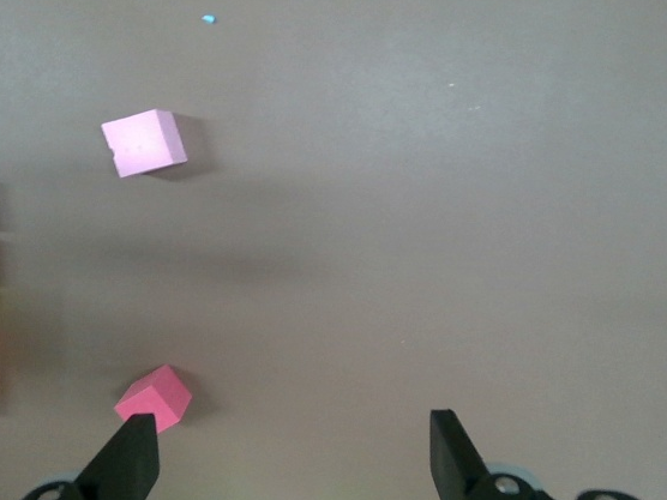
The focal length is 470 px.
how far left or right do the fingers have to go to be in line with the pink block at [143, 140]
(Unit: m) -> 0.182 metres to the left
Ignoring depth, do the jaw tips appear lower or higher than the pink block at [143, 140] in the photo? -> lower
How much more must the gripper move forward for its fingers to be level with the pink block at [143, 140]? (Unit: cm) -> around 35.5 centimetres
